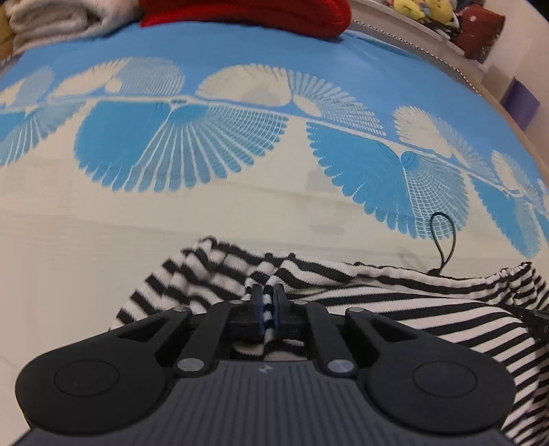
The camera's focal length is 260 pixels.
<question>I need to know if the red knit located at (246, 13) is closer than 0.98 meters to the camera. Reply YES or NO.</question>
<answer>YES</answer>
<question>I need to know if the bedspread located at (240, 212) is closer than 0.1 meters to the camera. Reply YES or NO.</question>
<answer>NO</answer>
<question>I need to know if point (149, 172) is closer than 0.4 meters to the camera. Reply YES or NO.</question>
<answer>YES</answer>
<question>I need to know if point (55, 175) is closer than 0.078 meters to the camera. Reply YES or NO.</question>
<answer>NO</answer>
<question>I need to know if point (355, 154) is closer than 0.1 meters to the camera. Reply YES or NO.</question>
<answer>NO</answer>
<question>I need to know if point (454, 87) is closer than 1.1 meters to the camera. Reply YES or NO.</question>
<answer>YES</answer>
